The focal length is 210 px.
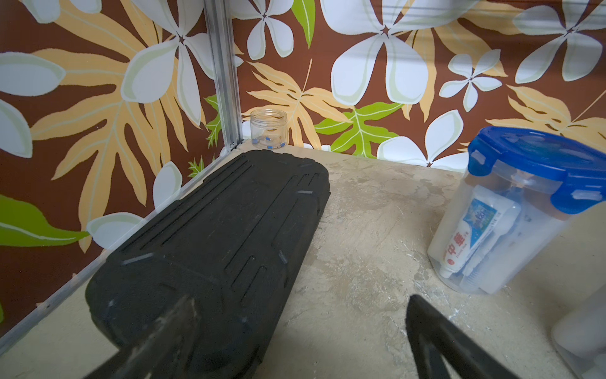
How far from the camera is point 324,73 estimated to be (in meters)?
0.44

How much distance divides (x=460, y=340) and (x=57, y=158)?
36.0cm

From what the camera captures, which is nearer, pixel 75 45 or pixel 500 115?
pixel 75 45

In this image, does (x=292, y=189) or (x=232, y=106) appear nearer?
(x=292, y=189)

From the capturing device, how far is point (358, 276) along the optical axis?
0.775 ft

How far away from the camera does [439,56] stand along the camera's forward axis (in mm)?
383

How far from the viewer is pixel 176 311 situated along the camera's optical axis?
0.08m

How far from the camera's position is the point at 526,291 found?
230 mm

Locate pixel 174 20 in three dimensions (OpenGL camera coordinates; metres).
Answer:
(-0.203, 0.250, -0.340)

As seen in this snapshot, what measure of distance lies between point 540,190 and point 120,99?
438 millimetres

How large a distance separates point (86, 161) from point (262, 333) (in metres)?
0.28

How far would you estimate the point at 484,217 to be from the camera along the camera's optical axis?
18.7cm

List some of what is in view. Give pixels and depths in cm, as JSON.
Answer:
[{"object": "toothpaste tube", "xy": [465, 237], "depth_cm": 20.3}, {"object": "black case", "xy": [212, 245], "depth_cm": 17.3}]

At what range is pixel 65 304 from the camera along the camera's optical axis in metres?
0.20

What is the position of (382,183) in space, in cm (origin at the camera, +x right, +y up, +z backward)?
(14.6, 0.6, -38.6)

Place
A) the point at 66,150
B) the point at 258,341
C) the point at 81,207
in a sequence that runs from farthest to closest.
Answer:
the point at 81,207, the point at 66,150, the point at 258,341

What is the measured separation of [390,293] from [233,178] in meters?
0.21

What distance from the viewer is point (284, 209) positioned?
0.704ft
